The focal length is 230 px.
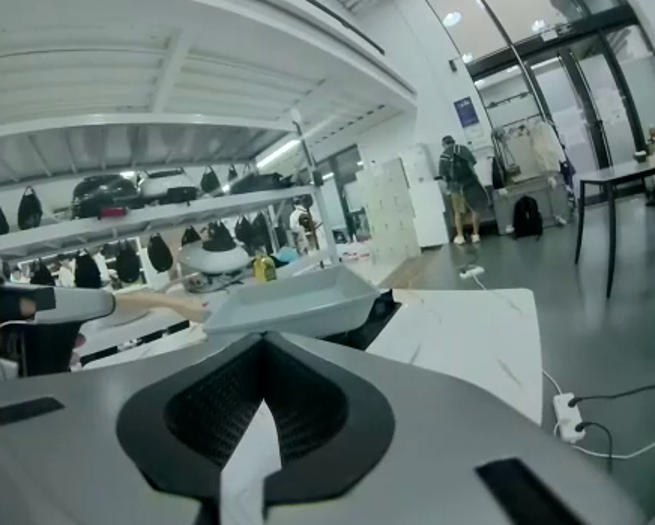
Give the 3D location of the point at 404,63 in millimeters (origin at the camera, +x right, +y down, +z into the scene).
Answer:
(1562, -3313, 3088)

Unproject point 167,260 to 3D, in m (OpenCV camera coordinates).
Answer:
(-0.976, 0.025, 1.190)

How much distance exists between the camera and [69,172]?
2.257 ft

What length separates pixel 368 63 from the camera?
2137 mm

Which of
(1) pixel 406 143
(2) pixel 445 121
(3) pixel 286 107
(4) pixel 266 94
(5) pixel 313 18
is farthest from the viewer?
(1) pixel 406 143

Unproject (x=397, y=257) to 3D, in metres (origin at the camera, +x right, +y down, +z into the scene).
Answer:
(1.197, -0.060, 3.985)

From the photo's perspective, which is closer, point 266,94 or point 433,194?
point 266,94

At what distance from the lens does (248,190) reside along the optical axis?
3.864 ft

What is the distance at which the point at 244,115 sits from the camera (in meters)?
2.434

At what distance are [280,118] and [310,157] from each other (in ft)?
7.167

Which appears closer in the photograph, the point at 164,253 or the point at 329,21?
the point at 164,253

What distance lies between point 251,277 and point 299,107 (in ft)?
8.826

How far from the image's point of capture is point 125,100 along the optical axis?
4.142ft

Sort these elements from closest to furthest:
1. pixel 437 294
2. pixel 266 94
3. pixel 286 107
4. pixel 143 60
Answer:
pixel 437 294 → pixel 143 60 → pixel 266 94 → pixel 286 107

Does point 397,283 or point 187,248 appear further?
point 397,283

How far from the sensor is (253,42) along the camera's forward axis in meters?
1.124

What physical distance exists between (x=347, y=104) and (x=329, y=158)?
1.429 m

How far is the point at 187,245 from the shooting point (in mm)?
1059

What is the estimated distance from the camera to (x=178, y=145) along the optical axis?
973 millimetres

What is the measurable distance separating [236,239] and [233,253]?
659mm

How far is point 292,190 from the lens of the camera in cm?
126.5

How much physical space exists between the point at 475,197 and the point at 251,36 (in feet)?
10.568

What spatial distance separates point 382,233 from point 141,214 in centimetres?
375.6
